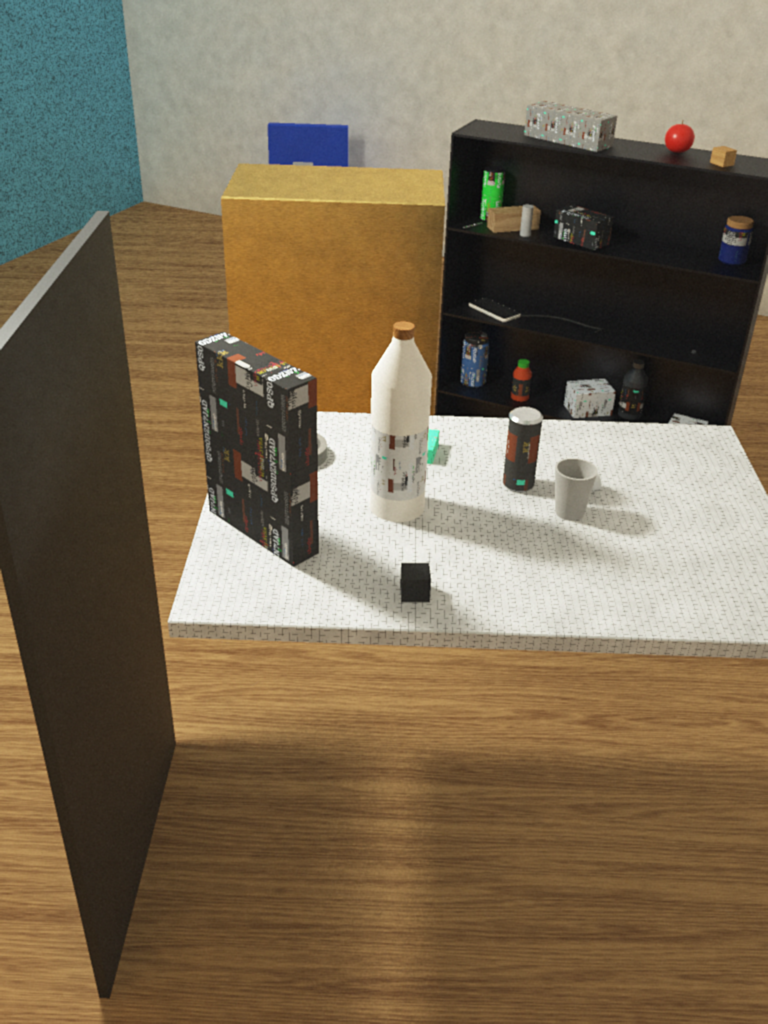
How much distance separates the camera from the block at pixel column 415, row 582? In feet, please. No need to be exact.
Close to 5 feet.
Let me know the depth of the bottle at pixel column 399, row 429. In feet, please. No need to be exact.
The depth is 5 feet.
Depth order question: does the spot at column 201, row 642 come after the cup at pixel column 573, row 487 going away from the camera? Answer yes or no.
Yes
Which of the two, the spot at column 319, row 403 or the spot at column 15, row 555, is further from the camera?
Looks like the spot at column 319, row 403.
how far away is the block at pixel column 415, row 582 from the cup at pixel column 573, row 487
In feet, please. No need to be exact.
I'd say 1 foot.
